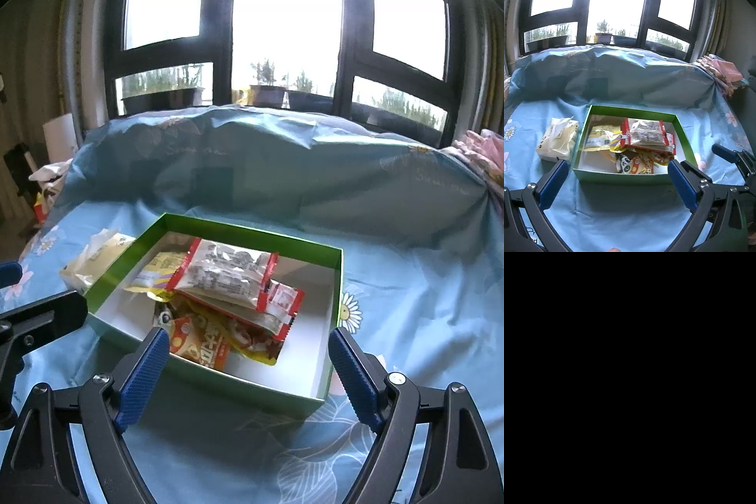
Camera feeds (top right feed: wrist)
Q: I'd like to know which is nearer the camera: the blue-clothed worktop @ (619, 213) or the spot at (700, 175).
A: The spot at (700, 175) is closest.
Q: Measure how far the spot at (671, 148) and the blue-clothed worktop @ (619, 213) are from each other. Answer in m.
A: Just about 0.187 m.
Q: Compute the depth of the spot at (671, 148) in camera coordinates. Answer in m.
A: The spot at (671, 148) sits about 0.266 m away.
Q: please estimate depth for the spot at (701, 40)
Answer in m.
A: Maybe 0.908 m.
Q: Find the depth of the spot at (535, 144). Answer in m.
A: Roughly 0.256 m from the viewpoint.
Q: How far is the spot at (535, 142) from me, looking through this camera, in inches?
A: 10.3 in from the camera.
